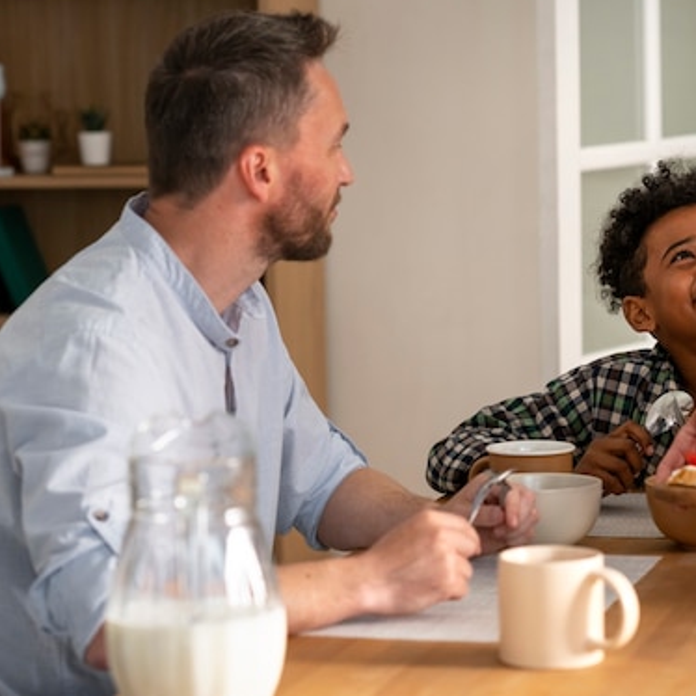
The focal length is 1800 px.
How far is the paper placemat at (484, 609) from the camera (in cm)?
160.7
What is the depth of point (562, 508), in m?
1.87
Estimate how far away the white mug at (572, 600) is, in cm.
145.8
